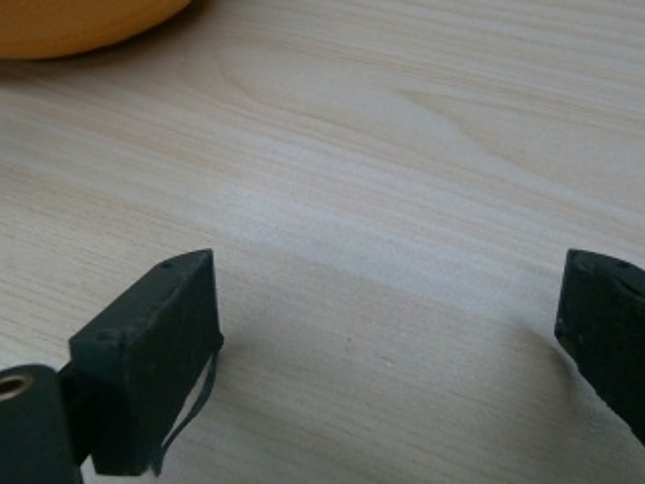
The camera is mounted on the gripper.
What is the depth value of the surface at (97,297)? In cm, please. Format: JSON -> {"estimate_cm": 11}
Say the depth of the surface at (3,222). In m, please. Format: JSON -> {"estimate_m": 0.13}
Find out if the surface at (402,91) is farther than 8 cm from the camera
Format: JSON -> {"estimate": true}
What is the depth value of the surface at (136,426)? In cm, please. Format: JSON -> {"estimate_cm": 6}
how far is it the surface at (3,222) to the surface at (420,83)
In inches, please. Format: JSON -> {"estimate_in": 5}
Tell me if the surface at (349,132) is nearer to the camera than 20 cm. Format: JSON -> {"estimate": true}
